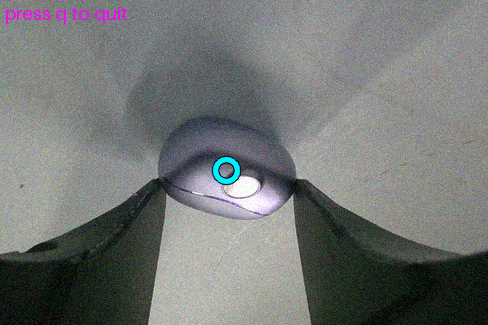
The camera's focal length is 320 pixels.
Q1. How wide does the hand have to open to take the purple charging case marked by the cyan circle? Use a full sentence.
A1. The purple charging case marked by the cyan circle measures 4.4 cm across.

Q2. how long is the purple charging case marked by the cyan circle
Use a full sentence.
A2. Measured end to end, the purple charging case marked by the cyan circle is approximately 6.1 cm.

